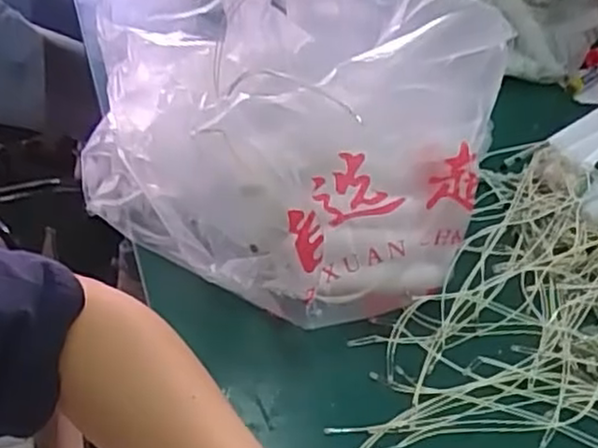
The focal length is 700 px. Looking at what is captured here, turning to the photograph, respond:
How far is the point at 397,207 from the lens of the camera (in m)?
0.431

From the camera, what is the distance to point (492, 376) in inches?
16.24

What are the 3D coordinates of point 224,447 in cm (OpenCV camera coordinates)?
(-3.0, 9.2, 27.6)

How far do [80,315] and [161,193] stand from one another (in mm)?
132

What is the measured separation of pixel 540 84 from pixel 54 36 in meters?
0.825

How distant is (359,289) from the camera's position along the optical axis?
1.437 feet

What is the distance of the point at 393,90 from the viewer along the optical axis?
0.396 meters

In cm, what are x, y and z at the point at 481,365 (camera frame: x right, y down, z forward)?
(11.2, 8.7, 41.6)

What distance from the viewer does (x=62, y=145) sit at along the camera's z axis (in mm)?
1839

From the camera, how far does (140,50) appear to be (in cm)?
50.8

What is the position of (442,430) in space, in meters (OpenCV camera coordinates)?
(0.083, 0.120, 0.389)

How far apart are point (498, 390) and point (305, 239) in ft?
0.482

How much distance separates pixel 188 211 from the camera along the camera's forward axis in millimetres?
469

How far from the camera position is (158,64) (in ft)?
1.653

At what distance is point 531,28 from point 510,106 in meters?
0.077

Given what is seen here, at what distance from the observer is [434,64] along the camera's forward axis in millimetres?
408
